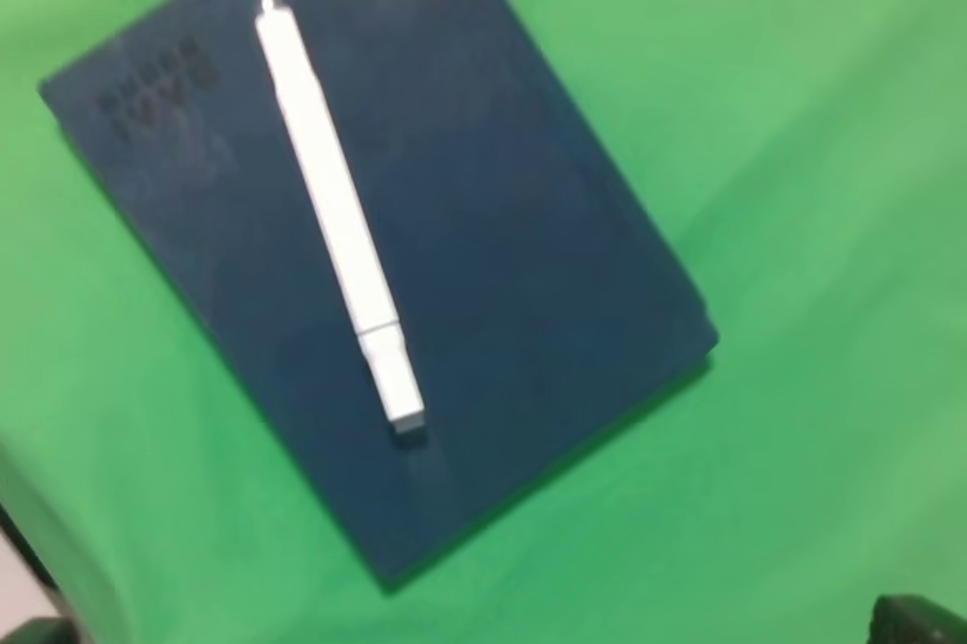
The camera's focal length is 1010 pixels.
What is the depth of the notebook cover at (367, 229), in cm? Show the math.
True span ≈ 15.7 cm
Edge pixels: (213, 338), (563, 92)
Span in the image = √((563 − 213)² + (338 − 92)²) = 428 px
Distance from the camera = focal length × true span / span in the image = 1010 × 15.7 / 428 = 37.0 cm
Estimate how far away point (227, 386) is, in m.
0.375
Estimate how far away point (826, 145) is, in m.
0.398
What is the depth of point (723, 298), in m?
0.395
